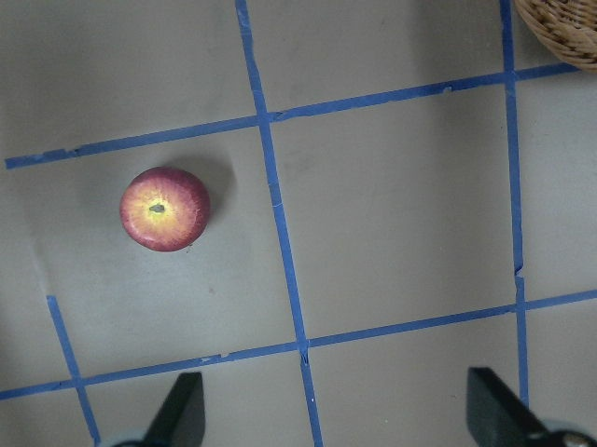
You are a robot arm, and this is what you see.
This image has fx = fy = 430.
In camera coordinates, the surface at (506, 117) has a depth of 16in.
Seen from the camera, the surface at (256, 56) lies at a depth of 16in.
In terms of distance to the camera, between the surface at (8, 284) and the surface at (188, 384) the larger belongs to the surface at (8, 284).
